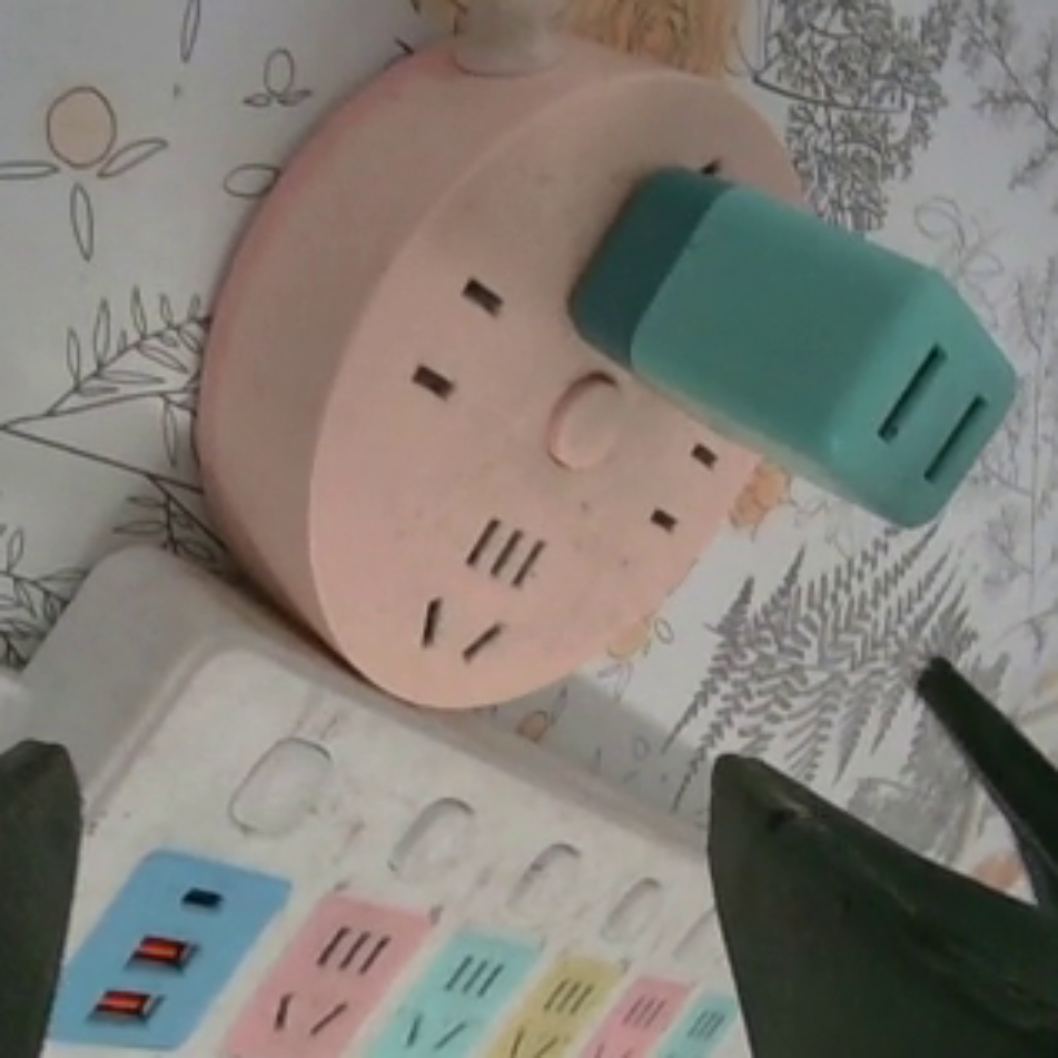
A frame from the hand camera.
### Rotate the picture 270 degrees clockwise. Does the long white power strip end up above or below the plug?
below

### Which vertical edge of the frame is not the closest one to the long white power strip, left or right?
right

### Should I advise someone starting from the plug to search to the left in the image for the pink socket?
yes

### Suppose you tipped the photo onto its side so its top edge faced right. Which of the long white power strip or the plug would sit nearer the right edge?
the plug

